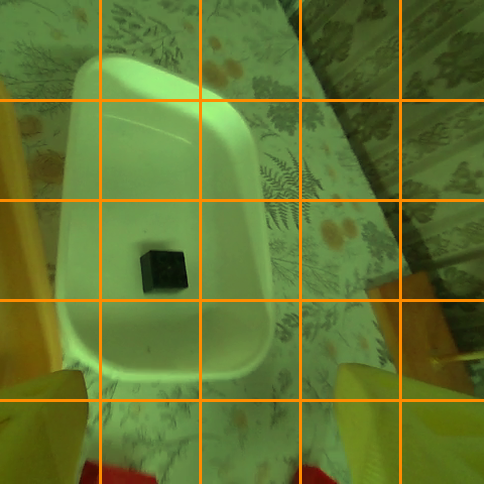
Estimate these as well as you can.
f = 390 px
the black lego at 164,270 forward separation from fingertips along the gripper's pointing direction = 20.1 centimetres
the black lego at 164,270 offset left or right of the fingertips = 3.3 centimetres to the left
